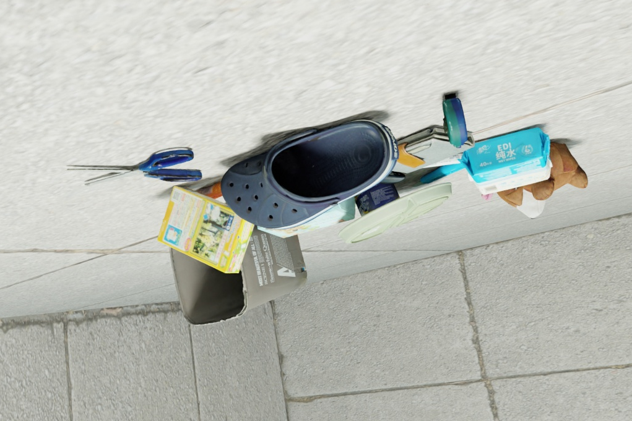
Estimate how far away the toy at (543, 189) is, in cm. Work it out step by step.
Opposite edges: (508, 204), (568, 148)
True size ≈ 14.9 cm
Apparent size = √((568 - 508)² + (204 - 148)²) = 82 px
Focal length ≈ 570 px
Depth = focal length × true size / apparent size = 570 × 14.9 / 82 = 103.6 cm
